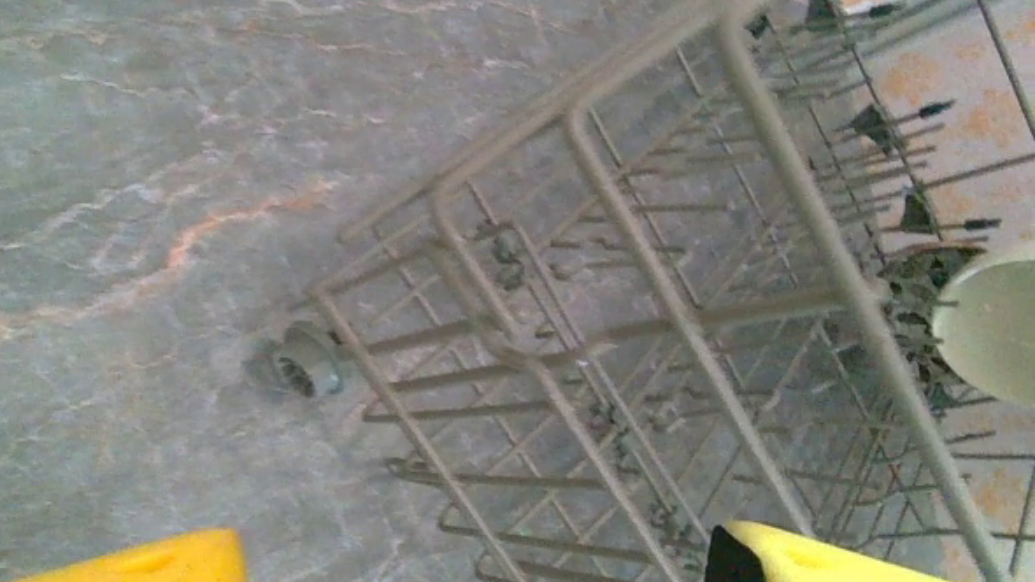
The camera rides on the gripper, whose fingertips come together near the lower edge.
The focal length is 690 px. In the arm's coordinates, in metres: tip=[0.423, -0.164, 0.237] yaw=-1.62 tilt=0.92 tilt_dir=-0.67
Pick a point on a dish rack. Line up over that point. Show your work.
Dish rack: pixel (534, 295)
Spot straight below the gripper: (136, 510)
Offset right in the picture: about 0.202 m
Offset up in the picture: about 0.115 m
Picture right, in the arm's axes = (cos(yaw), sin(yaw)) = (cos(-1.62), sin(-1.62)) = (-0.049, -0.999)
Picture up, in the arm's axes = (-sin(yaw), cos(yaw)) = (0.999, -0.049)
Move = offset right * picture right + offset up * picture up = 0.202 * (-0.049, -0.999) + 0.115 * (0.999, -0.049) = (0.105, -0.207) m
New position = tip + move = (0.423, -0.164) + (0.105, -0.207) = (0.528, -0.371) m
Length of the move = sqrt(0.105^2 + (-0.207)^2) = 0.232 m
Lined up to begin with (within 0.02 m)? 0.232 >= 0.02, so no
